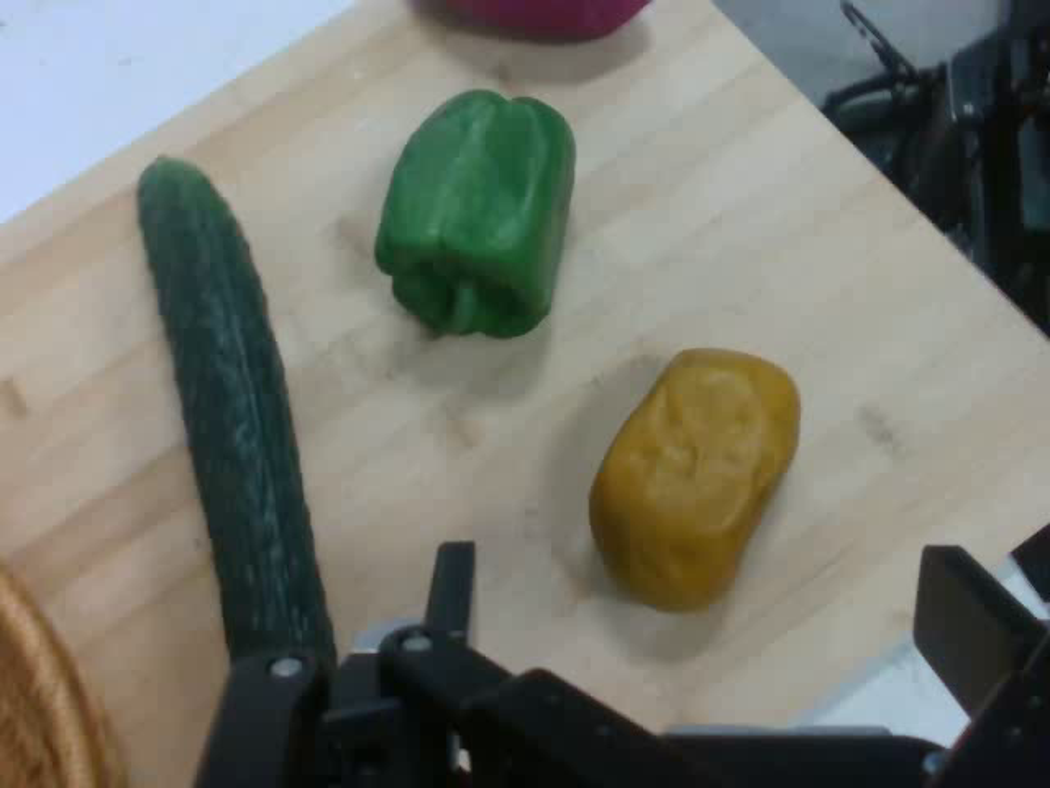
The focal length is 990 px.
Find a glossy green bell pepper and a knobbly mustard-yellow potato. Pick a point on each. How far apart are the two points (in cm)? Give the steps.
Glossy green bell pepper: at (481, 210), depth ≈ 35.0 cm
Knobbly mustard-yellow potato: at (698, 476), depth ≈ 32.7 cm
Gap in the image plane ≈ 11.7 cm
Depth gap = 35.0 - 32.7 = 2.3 cm
Distance = √(gap in the image plane² + depth gap²) = √(11.7² + 2.3²) = 11.9 cm
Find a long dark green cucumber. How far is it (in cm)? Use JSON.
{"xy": [230, 427], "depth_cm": 36.3}
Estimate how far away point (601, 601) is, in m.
0.357
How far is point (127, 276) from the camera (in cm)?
42.1
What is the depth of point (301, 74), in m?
0.442
